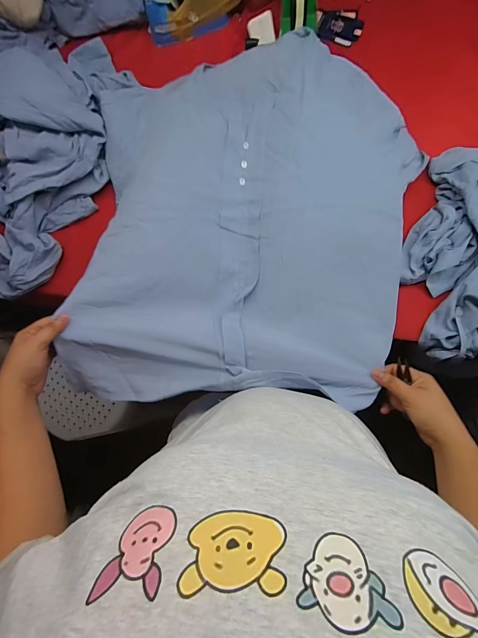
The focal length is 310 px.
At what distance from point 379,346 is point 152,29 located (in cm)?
77.1

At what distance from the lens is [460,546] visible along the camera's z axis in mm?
207

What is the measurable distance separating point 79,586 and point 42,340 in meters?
0.36

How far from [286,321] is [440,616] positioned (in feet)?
1.36

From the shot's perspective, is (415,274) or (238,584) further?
(415,274)

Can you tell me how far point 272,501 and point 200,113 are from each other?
0.63 m

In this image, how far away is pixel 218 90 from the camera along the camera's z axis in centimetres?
58.4

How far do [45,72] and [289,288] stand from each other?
0.62m

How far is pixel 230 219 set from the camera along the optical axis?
572 mm

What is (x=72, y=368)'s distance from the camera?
1.671ft

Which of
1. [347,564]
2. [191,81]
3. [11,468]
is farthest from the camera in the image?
[191,81]

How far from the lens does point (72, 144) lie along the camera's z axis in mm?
600

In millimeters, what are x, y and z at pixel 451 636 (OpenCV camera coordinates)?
(111, 165, 161)

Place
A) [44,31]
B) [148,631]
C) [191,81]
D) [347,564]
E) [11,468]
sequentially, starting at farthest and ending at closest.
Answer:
[44,31] > [191,81] > [11,468] > [347,564] > [148,631]

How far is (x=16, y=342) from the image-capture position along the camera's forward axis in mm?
459

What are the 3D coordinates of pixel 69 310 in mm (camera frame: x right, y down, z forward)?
(-271, -14, 493)

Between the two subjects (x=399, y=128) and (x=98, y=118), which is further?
(x=98, y=118)

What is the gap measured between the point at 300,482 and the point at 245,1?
2.779ft

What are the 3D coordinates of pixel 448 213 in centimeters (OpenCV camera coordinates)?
(36.2, -18.2, 53.2)

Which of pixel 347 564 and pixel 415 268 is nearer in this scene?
pixel 347 564

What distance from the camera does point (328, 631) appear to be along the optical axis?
0.16 meters

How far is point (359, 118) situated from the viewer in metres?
0.53

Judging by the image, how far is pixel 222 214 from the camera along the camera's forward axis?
56.8 cm
